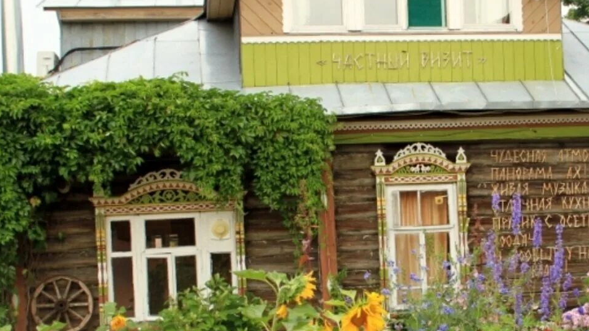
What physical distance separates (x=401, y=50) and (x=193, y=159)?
2.86 meters

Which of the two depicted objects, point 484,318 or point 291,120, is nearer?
point 484,318

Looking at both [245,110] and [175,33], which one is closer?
[245,110]

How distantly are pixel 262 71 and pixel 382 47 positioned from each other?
139cm

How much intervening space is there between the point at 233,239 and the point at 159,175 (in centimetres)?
103

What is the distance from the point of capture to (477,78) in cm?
1165

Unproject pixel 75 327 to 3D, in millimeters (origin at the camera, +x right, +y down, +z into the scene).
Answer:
(-2297, 1704, 10748)

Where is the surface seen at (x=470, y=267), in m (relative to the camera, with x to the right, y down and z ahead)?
(1.41, 0.82, 8.10)

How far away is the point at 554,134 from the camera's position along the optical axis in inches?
445

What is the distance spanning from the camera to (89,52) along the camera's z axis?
2064 cm

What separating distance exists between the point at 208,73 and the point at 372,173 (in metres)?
2.42

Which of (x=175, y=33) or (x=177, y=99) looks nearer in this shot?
(x=177, y=99)

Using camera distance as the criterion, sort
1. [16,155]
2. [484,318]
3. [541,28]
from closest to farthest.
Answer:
1. [484,318]
2. [16,155]
3. [541,28]

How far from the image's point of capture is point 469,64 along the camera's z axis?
1165cm

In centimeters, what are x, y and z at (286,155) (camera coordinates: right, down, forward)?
(-8, -10, 1037)

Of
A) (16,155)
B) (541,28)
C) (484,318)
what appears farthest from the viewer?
(541,28)

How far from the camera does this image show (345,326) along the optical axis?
13.7 ft

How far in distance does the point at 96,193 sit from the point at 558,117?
5044 millimetres

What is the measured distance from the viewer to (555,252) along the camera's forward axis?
719 cm

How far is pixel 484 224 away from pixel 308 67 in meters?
2.65

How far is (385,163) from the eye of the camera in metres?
11.1

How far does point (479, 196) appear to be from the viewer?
11.2 m

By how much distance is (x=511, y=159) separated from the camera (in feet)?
36.9
